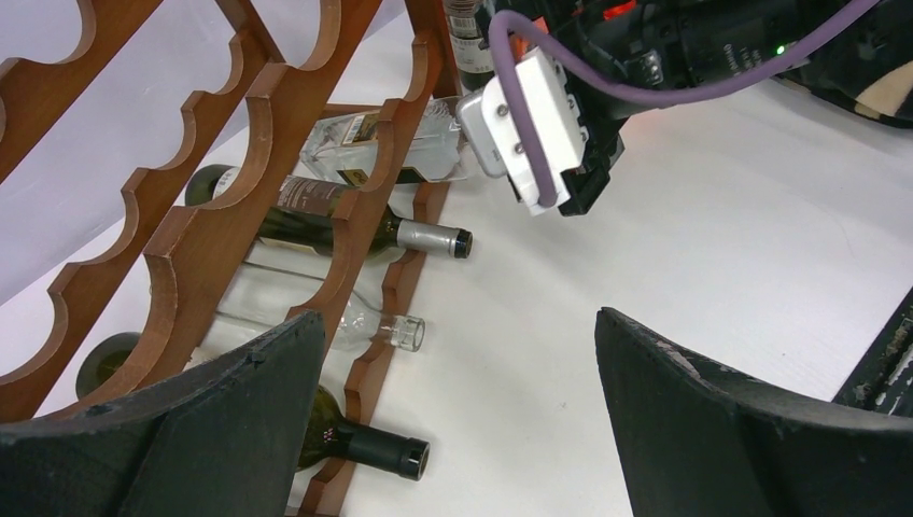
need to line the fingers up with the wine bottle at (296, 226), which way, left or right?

left

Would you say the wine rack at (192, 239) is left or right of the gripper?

left

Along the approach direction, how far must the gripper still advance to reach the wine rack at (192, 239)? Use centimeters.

about 6.0 cm

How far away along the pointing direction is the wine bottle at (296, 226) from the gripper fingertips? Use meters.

about 0.224 m

